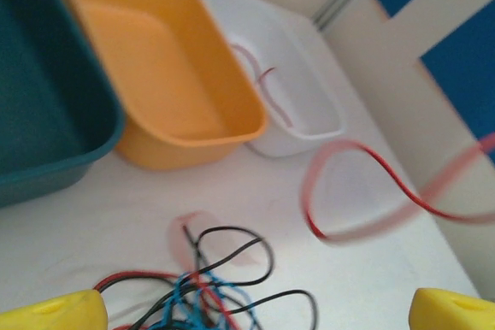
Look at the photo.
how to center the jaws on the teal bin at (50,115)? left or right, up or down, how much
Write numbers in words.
left seventeen centimetres, up zero centimetres
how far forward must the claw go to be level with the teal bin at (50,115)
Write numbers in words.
twenty-one centimetres
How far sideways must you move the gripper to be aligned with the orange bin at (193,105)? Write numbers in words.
left seven centimetres
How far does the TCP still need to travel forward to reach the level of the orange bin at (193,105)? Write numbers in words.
thirty-two centimetres
